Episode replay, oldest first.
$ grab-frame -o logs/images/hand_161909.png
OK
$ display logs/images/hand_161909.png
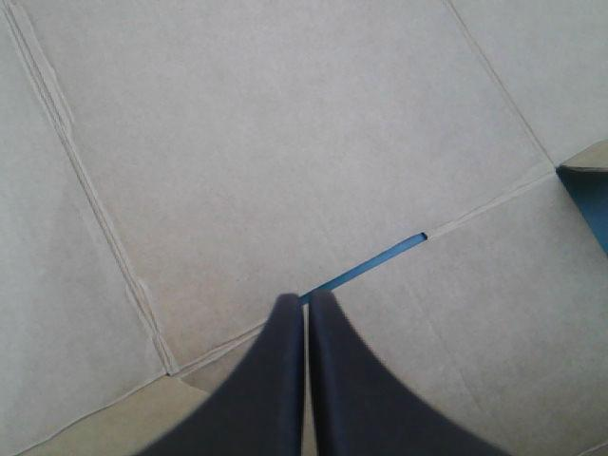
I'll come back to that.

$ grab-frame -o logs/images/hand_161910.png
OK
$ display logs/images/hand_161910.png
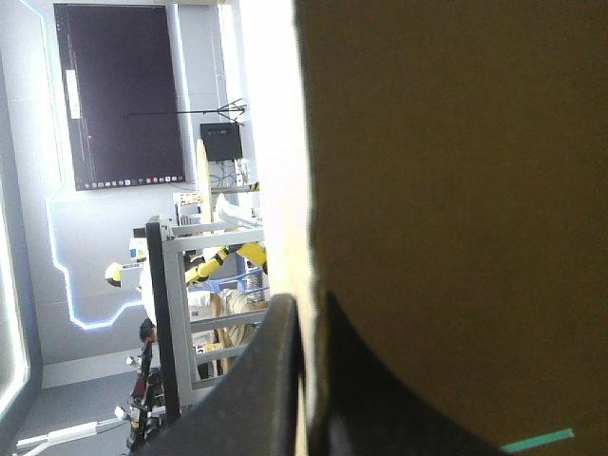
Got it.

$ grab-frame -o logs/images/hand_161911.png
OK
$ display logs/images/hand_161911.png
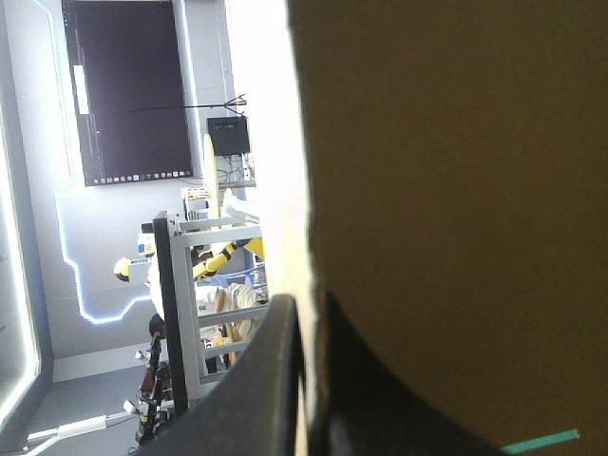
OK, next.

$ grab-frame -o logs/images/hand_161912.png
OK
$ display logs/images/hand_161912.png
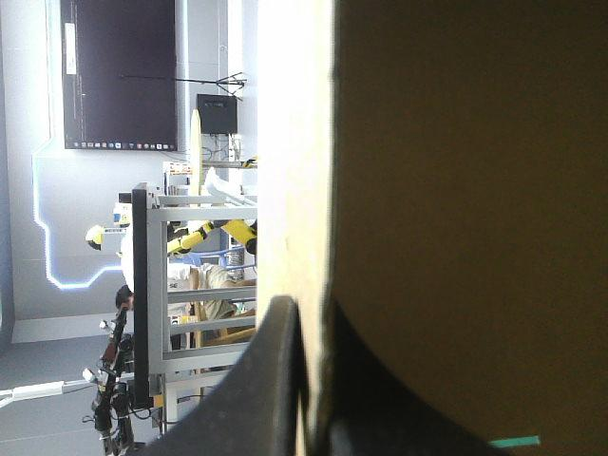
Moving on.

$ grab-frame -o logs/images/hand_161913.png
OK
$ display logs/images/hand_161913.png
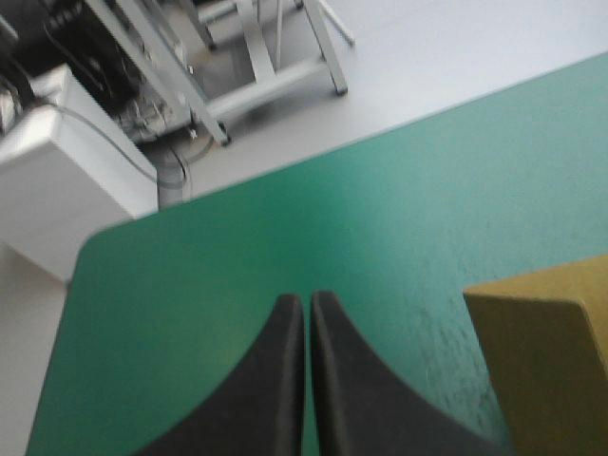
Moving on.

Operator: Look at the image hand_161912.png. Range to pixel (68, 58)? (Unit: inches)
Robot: 84.6in
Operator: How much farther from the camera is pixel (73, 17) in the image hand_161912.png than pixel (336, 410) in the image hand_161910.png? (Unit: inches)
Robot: 81.6in
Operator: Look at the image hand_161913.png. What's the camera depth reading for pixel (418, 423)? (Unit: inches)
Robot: 2.5in
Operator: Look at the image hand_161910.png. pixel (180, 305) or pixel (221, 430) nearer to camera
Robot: pixel (221, 430)
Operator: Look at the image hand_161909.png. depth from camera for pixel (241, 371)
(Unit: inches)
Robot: 3.2in
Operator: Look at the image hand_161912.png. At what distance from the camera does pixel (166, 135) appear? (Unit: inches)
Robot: 92.7in
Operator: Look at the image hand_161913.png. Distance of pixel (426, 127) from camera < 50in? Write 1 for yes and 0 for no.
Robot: 1
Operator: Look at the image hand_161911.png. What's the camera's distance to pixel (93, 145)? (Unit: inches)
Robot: 88.0in
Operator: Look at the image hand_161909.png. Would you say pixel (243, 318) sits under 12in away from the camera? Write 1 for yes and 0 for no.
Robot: 1
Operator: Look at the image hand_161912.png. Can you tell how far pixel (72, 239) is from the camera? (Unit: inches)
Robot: 89.7in
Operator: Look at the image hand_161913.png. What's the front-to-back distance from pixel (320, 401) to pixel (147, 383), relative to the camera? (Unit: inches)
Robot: 12.6in
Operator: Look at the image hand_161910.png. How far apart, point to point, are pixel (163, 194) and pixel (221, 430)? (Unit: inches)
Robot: 95.2in
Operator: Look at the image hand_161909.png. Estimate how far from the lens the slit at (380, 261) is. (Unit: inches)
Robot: 7.6in
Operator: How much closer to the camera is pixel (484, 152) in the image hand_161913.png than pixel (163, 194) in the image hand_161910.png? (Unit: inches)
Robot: 75.2in
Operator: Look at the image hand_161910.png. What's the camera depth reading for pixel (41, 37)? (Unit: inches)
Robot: 83.7in
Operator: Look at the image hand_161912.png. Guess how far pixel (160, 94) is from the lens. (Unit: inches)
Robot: 92.1in
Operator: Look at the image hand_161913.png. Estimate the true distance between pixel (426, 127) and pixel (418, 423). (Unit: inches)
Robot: 19.1in
